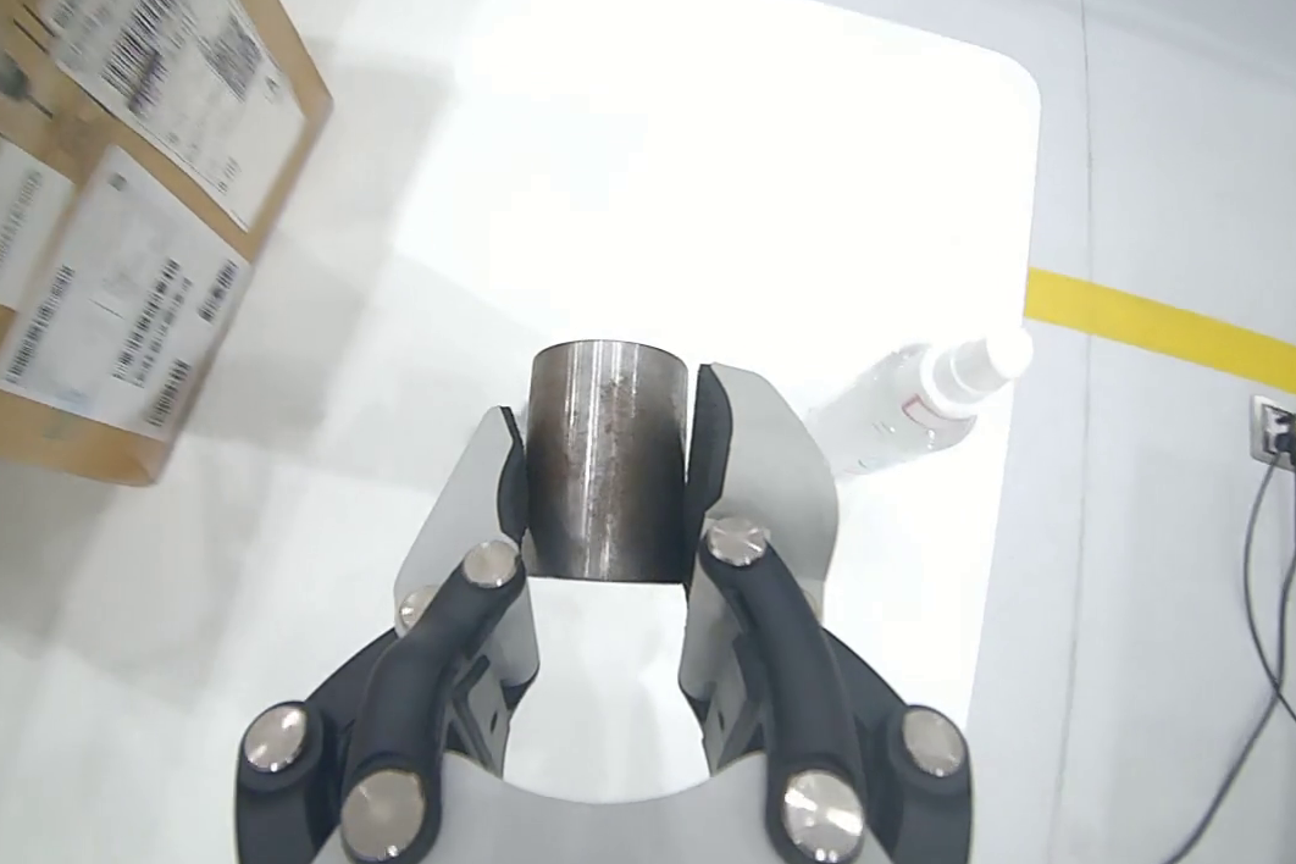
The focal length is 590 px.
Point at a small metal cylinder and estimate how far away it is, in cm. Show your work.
Position in the image: (607, 406)
Opposite edges: (604, 580), (607, 340)
Apparent size = √((607 - 604)² + (580 - 340)²) = 240 px
Actual size ≈ 4.2 cm
Depth = focal length × actual size / apparent size = 590 × 4.2 / 240 = 10.3 cm
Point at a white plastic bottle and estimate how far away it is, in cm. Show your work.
Position in the image: (917, 402)
Opposite edges: (907, 346), (940, 447)
Apparent size = √((940 - 907)² + (447 - 346)²) = 106 px
Actual size ≈ 3.7 cm
Depth = focal length × actual size / apparent size = 590 × 3.7 / 106 = 20.6 cm
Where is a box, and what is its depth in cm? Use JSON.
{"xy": [97, 103], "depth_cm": 19.2}
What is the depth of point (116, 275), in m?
0.23
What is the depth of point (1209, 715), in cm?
79.0
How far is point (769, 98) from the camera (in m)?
0.34
